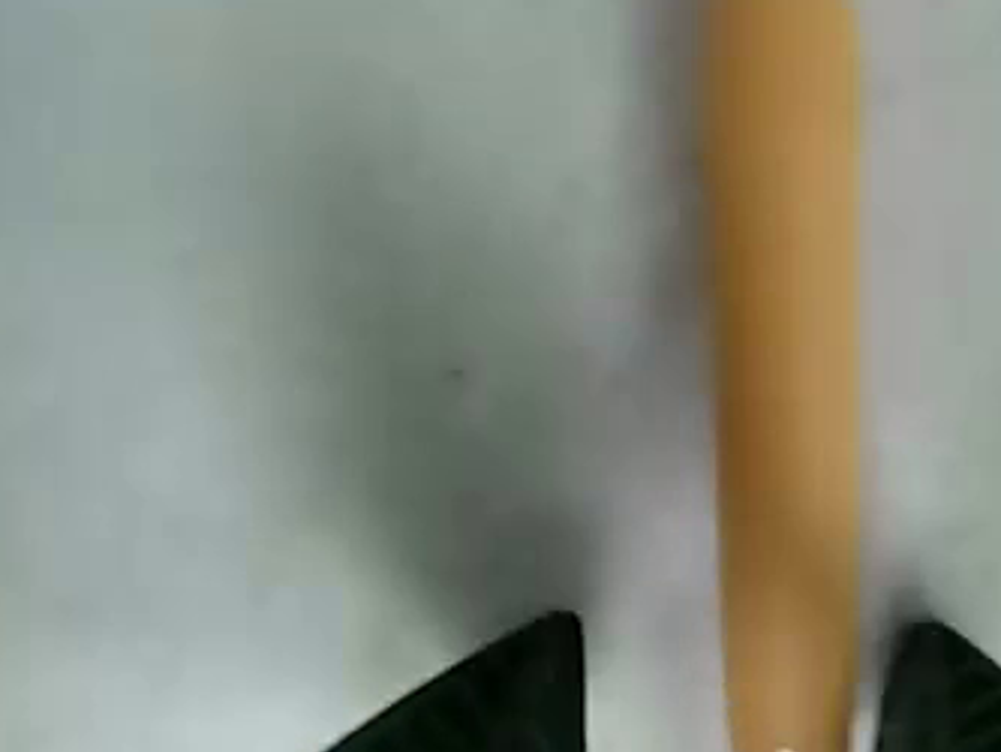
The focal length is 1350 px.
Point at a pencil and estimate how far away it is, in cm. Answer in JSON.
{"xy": [783, 61], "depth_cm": 10.9}
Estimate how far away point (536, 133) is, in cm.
11.9
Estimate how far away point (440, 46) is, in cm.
11.6
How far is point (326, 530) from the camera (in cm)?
13.5
